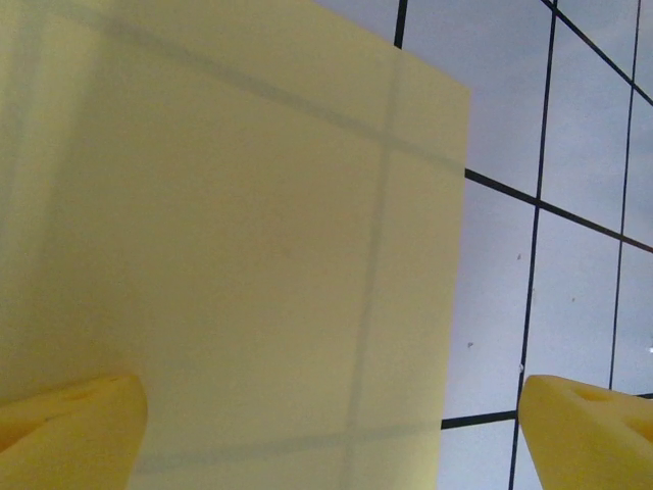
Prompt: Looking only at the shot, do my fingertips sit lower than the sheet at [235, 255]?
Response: yes

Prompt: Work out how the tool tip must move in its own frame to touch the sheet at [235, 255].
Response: left 2.6 cm, then up 2.2 cm, then forward 2.8 cm

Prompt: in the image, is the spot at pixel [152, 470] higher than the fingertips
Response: no

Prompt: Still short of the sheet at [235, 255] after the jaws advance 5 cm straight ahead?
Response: no

